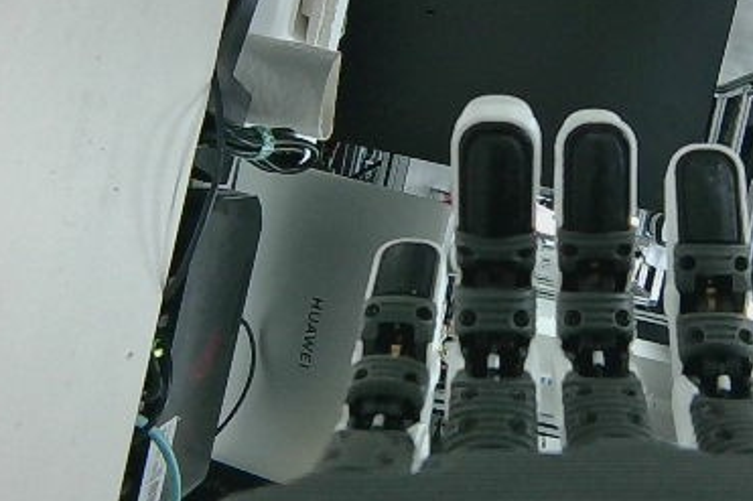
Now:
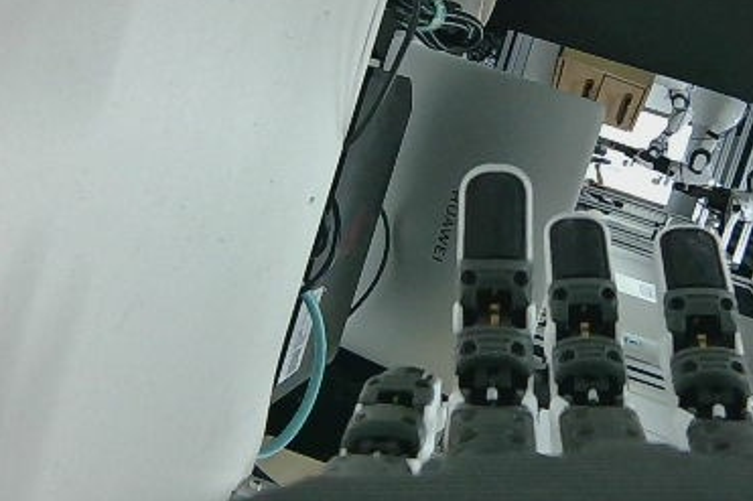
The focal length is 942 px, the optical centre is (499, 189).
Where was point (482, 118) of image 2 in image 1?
[335, 226]
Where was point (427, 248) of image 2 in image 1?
[293, 357]
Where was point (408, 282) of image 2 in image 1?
[280, 392]
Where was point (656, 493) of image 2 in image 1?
on the gripper
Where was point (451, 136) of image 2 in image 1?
[307, 246]
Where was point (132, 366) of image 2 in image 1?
out of view
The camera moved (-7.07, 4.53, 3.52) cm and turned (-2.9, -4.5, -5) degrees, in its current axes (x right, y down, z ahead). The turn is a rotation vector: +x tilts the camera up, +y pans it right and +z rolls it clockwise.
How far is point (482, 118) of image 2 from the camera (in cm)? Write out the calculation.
Same point in image 1: (335, 226)
Lens distortion: small
Corrected for the turn = (335, 226) rotated by (2.9, 4.5, 5) degrees = (410, 167)
Parallax in x = 410 - 482 = -72 px
Pixels from centre = 410 - 499 = -89 px
Depth = (focal length * move right - pixels from centre * move ahead) / parallax = (942 * (-7.07) - (-89) * 3.52) / (-72) = (-6659.94 - (-313.28)) / (-72) = -6346.66 / (-72) = 88.1 cm
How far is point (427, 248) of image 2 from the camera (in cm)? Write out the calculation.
Same point in image 1: (293, 357)
Lens distortion: small
Corrected for the turn = (293, 357) rotated by (2.9, 4.5, 5) degrees = (359, 291)
Parallax in x = 359 - 427 = -68 px
Pixels from centre = 359 - 499 = -140 px
Depth = (focal length * move right - pixels from centre * move ahead) / parallax = (942 * (-7.07) - (-140) * 3.52) / (-68) = (-6659.94 - (-492.8)) / (-68) = -6167.14 / (-68) = 90.7 cm
